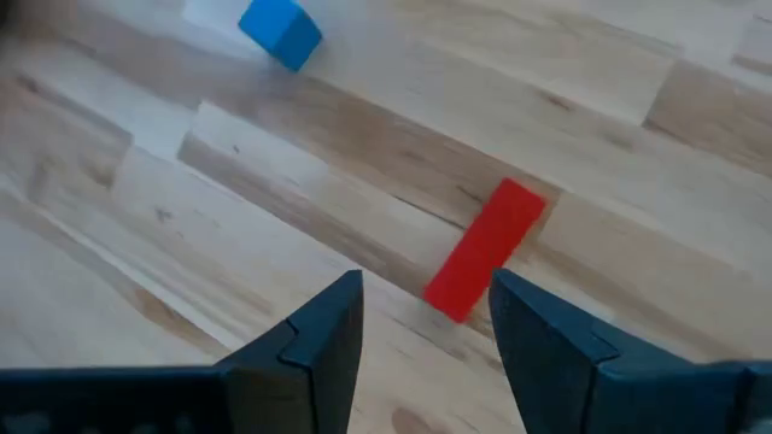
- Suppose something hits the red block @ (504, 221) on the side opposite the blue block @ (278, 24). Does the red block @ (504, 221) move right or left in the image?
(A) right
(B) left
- B
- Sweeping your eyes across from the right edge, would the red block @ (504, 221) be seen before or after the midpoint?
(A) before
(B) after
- A
